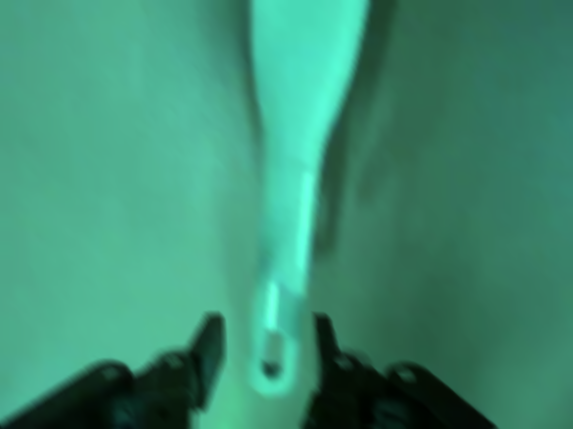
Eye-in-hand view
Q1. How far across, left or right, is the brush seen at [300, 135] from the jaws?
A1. Probably 0.013 meters to the right.

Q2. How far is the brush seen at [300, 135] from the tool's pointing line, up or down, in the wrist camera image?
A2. 0.085 meters up in the tool frame.

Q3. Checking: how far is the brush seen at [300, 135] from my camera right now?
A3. About 0.128 meters.

